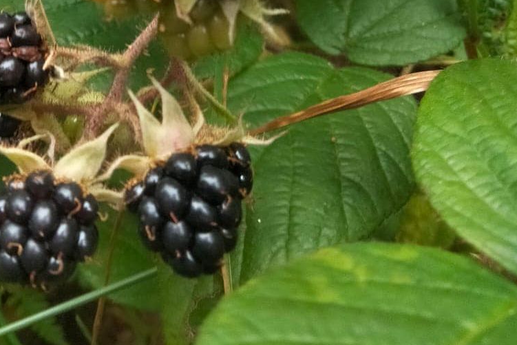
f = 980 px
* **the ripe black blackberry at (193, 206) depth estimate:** 14.4 cm
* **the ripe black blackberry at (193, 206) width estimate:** 2.0 cm
